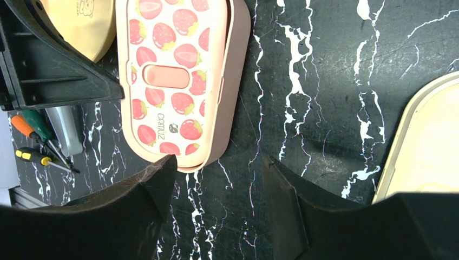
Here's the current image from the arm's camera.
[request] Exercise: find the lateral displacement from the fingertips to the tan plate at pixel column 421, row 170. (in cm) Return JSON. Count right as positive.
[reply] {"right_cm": 15.2}
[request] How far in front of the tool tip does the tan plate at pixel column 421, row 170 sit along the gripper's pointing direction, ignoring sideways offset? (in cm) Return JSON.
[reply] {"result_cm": 0.6}
